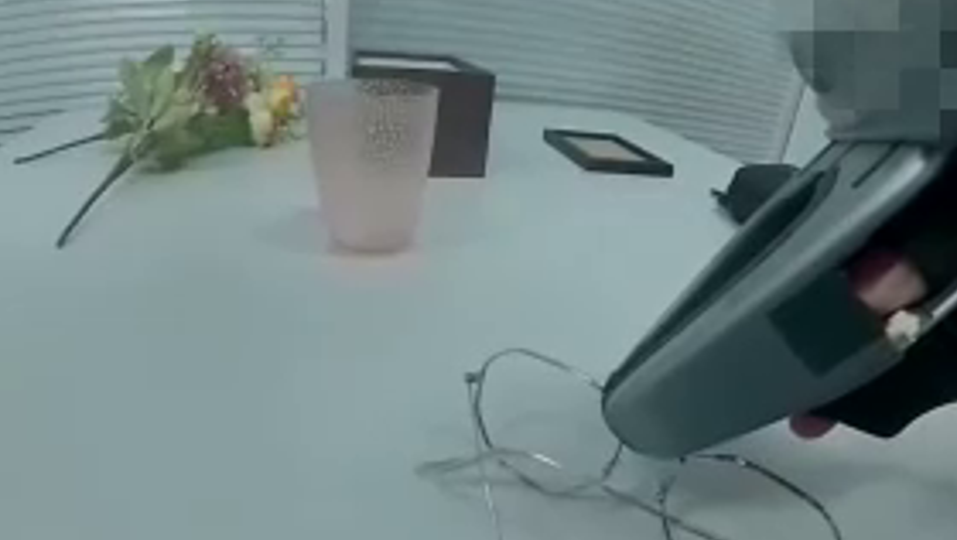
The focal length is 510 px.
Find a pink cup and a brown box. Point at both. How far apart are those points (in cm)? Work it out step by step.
Pink cup: pixel (370, 131), depth ≈ 26.0 cm
Brown box: pixel (463, 90), depth ≈ 42.0 cm
Offset in the image plane ≈ 10.4 cm
Depth offset = 42.0 - 26.0 = 16.0 cm
Total distance = sqrt(offset in the image plane^2 + depth offset^2) = sqrt(10.4^2 + 16.0^2) = 19.1 cm
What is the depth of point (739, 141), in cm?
117.3
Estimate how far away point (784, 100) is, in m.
1.159
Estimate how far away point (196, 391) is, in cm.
18.6
